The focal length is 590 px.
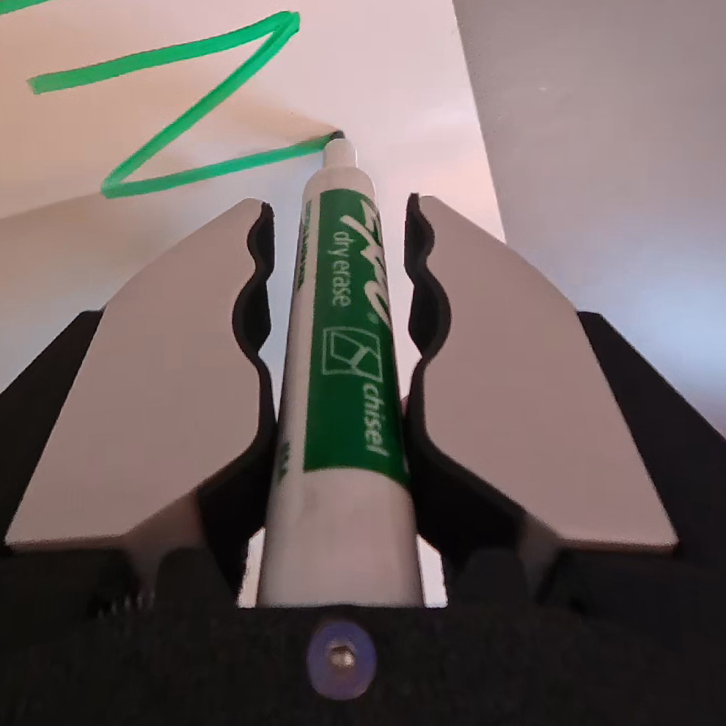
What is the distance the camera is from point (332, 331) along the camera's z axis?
0.09 m

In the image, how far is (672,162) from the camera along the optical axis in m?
0.17

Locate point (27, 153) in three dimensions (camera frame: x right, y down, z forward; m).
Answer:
(-0.082, -0.052, 0.135)

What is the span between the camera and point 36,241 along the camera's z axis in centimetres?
14.5

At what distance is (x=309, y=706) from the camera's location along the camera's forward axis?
0.05m

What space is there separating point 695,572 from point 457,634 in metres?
0.03

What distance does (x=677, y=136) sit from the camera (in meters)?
0.17

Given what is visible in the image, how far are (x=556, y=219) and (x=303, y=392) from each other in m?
0.12

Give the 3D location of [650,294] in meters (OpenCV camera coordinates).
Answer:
(0.092, -0.024, 0.192)

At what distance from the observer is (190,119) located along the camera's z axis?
0.14m

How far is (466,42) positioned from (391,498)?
0.12 metres

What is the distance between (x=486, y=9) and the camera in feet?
0.46

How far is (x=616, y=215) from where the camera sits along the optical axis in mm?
176

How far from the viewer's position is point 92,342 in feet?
0.29

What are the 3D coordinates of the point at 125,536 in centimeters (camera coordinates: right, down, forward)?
(-2.5, 1.7, 6.7)
